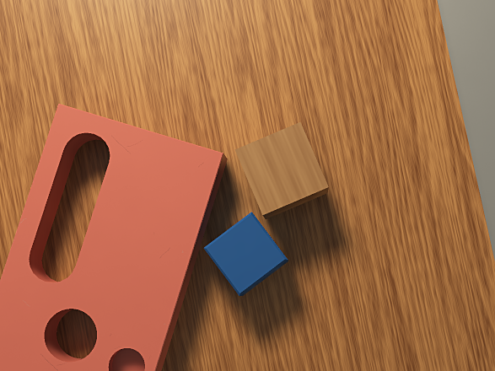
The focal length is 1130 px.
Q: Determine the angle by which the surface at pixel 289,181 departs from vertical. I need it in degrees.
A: 90
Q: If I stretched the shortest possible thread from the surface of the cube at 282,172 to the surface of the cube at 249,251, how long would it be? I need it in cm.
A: 0.4
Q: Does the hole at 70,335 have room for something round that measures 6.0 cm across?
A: No.
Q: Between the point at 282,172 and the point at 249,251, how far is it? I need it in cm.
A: 5.3
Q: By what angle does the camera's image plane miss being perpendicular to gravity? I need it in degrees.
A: 6
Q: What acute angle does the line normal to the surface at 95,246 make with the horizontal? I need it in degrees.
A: 90
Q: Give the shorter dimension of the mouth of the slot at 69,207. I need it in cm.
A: 3.0
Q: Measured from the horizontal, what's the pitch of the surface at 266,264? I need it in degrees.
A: 0
